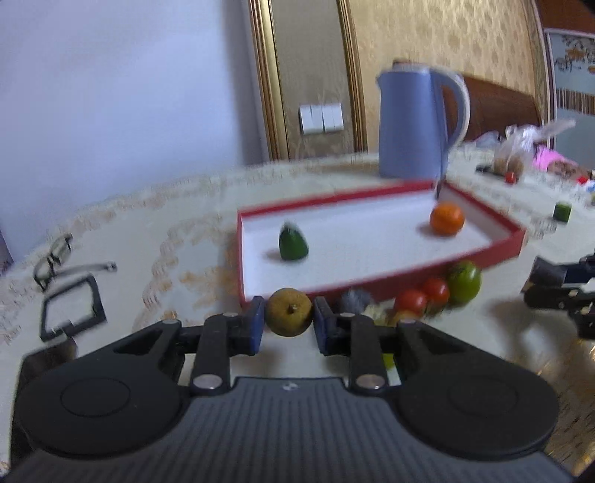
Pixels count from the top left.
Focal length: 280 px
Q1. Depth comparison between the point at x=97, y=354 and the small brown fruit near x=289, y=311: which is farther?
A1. That's the small brown fruit near x=289, y=311.

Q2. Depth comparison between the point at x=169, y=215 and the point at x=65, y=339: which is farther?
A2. That's the point at x=169, y=215.

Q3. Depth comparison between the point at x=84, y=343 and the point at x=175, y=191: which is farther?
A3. That's the point at x=175, y=191.

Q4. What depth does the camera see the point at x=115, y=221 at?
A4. 0.493 m from the camera.

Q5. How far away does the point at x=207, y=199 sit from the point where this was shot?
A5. 0.528 m or so.

